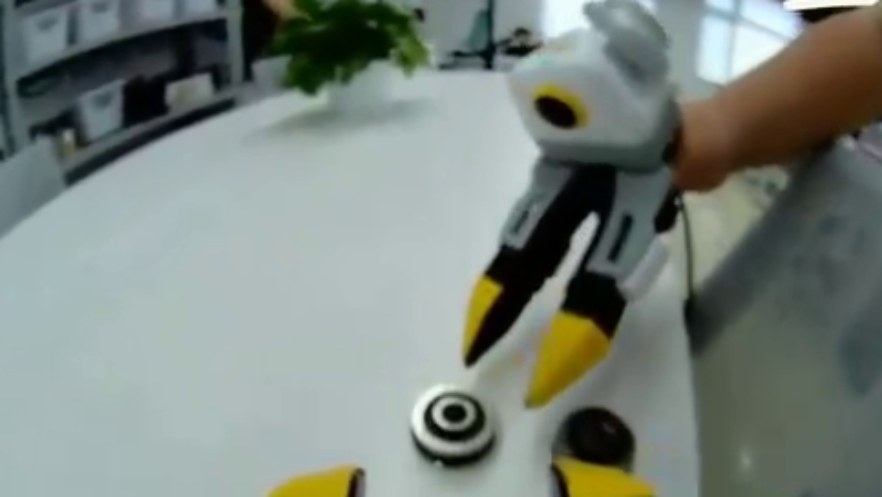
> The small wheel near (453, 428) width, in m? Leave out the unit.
0.040
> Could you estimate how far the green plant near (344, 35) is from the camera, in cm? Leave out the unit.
61.5
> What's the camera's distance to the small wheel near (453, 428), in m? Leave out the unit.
0.175
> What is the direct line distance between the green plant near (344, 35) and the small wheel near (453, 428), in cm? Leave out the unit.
73.6
